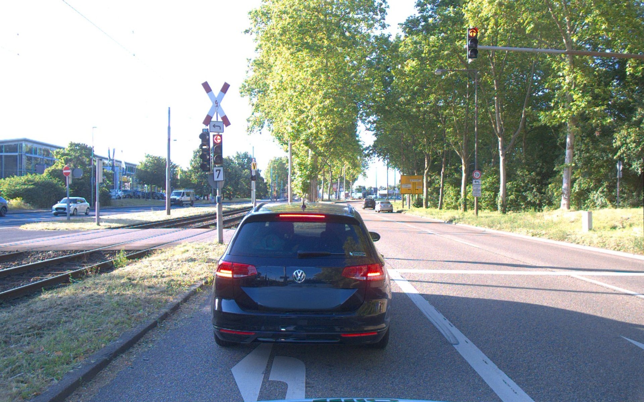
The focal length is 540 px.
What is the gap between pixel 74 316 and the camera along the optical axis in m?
6.34

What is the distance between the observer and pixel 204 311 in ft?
23.9

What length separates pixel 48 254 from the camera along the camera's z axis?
48.8 ft

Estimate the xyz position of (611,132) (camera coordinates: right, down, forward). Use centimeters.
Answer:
(1838, -403, 3496)

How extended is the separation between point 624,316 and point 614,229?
15201 millimetres

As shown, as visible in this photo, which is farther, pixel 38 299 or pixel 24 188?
pixel 24 188

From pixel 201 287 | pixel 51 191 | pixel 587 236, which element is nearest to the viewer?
pixel 201 287

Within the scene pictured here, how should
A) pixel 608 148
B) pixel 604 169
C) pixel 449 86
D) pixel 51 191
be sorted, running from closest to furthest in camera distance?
pixel 608 148 < pixel 604 169 < pixel 449 86 < pixel 51 191

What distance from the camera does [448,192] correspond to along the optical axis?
7502cm

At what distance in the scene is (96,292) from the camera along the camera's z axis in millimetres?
7821

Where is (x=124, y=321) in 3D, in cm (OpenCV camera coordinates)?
(-226, 132, 605)

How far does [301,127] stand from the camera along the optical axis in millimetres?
40963

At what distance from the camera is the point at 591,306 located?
802 centimetres

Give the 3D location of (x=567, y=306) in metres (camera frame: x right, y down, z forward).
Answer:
(3.51, 1.52, 7.94)

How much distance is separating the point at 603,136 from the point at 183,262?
32.0 meters

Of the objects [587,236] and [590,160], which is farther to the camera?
[590,160]

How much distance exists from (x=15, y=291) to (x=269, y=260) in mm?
6895

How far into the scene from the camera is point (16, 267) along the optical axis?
12795mm

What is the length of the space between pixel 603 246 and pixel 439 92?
33.9 meters

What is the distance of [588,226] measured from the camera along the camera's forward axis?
71.0 feet

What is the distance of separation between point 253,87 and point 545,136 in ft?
104

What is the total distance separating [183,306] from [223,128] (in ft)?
28.8

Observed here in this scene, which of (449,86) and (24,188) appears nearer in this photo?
(449,86)
